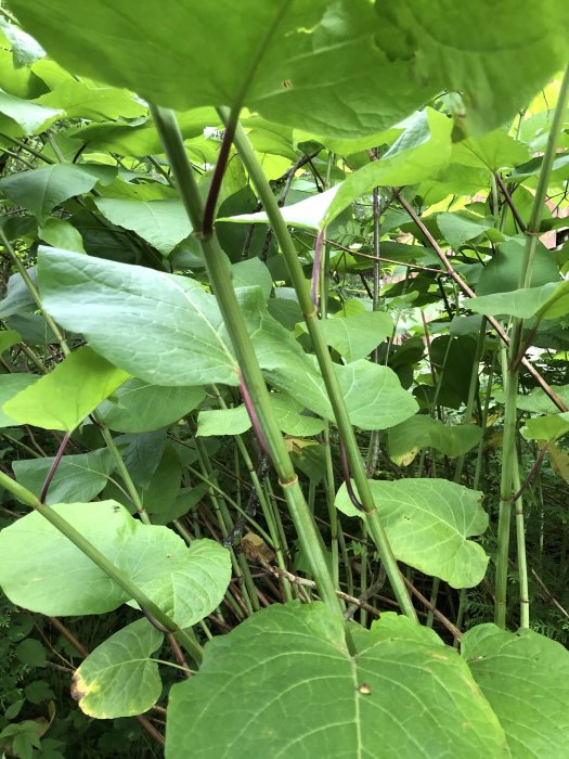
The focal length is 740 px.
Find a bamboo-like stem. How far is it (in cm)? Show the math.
Pixel: (324, 369)
Endpoints: (224, 108), (411, 616)
Size in the image = sqrt((411 - 224)^2 + (616 - 108)^2) = 541 px
Actual size: about 42.0 cm
Distance from the camera = focal length * actual size / size in the image = 740 * 42.0 / 541 = 57.4 cm
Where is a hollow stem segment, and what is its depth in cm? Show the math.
Pixel: (243, 354)
Endpoints: (156, 106), (334, 609)
Size in the image = sqrt((334 - 156)^2 + (609 - 106)^2) = 534 px
Actual size: about 34.7 cm
Distance from the camera = focal length * actual size / size in the image = 740 * 34.7 / 534 = 48.1 cm
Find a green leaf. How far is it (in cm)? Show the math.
Pixel: (325, 696)
Endpoints: (172, 690), (488, 706)
Size in the image = sqrt((488 - 172)^2 + (706 - 690)^2) = 316 px
Actual size: about 19.4 cm
Distance from the camera = focal length * actual size / size in the image = 740 * 19.4 / 316 = 45.4 cm
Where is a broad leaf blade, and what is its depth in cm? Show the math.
Pixel: (430, 526)
Endpoints: (343, 485), (487, 562)
Size in the image = sqrt((487 - 343)^2 + (562 - 485)^2) = 163 px
Actual size: about 15.5 cm
Distance from the camera = focal length * actual size / size in the image = 740 * 15.5 / 163 = 70.4 cm
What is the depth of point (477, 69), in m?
0.374
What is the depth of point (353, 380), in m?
0.801
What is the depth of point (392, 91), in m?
0.400
